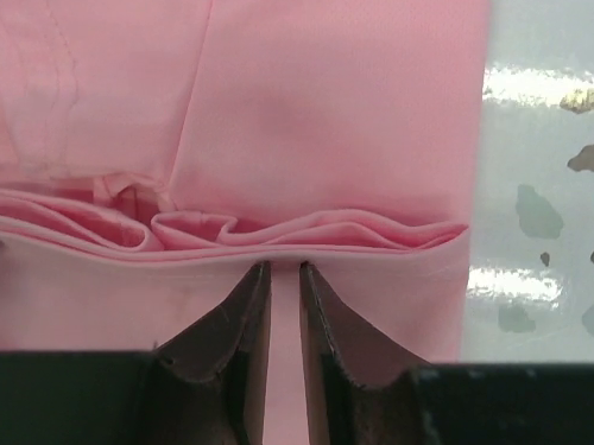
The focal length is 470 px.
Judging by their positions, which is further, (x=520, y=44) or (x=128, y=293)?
(x=128, y=293)

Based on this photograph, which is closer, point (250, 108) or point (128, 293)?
point (250, 108)

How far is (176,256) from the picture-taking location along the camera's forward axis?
0.544 ft

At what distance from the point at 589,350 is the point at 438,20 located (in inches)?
5.20

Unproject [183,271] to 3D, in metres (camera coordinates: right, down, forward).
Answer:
(-0.041, 0.018, 0.170)

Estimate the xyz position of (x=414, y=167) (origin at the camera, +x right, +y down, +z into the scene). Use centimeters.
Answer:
(4.0, -1.9, 15.9)

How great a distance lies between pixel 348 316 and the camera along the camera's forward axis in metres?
0.10

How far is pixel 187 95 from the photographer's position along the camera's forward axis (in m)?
0.16

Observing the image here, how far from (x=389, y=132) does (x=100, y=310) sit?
0.436 ft

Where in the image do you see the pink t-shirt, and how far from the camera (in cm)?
(314,81), 15.4 cm

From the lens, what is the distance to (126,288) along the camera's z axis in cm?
18.2

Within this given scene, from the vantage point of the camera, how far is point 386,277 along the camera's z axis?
0.550ft

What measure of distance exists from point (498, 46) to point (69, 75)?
0.15 meters

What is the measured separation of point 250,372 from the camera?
0.08 metres

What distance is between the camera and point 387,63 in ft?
0.50

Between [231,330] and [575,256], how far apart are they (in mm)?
137

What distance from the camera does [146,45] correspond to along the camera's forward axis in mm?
161
